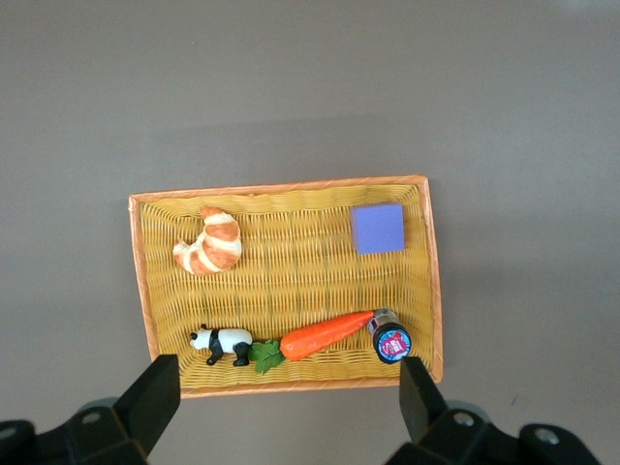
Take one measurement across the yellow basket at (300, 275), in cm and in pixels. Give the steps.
Physical size ~ 39.5 cm
Edge pixels: (141, 297), (438, 277)
Size in pixels = sqrt((438 - 141)**2 + (297 - 277)**2) = 298 px
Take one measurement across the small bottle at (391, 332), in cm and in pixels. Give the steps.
Physical size ~ 4.5 cm
Edge pixels: (373, 344), (403, 326)
Size in pixels = sqrt((403 - 373)**2 + (344 - 326)**2) = 35 px
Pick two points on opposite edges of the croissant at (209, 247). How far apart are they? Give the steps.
Physical size ~ 9.4 cm
Edge pixels: (192, 272), (231, 217)
Size in pixels = sqrt((231 - 192)**2 + (272 - 217)**2) = 67 px
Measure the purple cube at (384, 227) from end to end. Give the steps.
Physical size ~ 6.6 cm
Edge pixels: (352, 230), (403, 226)
Size in pixels = sqrt((403 - 352)**2 + (230 - 226)**2) = 51 px
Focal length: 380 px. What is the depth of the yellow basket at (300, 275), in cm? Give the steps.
Depth = focal length * physical size / size in pixels = 380 * 39.5 / 298 = 50.4 cm
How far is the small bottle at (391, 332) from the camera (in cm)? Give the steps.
Depth = focal length * physical size / size in pixels = 380 * 4.5 / 35 = 48.9 cm
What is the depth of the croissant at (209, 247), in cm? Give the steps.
Depth = focal length * physical size / size in pixels = 380 * 9.4 / 67 = 53.3 cm
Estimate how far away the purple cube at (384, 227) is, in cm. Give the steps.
Depth = focal length * physical size / size in pixels = 380 * 6.6 / 51 = 49.2 cm
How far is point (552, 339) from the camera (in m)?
0.571
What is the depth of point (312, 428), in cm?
58.3
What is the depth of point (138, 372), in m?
0.573
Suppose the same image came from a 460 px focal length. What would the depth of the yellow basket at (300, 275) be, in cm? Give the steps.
Depth = focal length * physical size / size in pixels = 460 * 39.5 / 298 = 61.0 cm
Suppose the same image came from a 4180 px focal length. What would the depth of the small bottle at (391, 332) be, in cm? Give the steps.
Depth = focal length * physical size / size in pixels = 4180 * 4.5 / 35 = 537.4 cm
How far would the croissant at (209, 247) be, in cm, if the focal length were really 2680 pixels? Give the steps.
Depth = focal length * physical size / size in pixels = 2680 * 9.4 / 67 = 376.0 cm
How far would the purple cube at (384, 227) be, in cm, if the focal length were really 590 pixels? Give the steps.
Depth = focal length * physical size / size in pixels = 590 * 6.6 / 51 = 76.4 cm
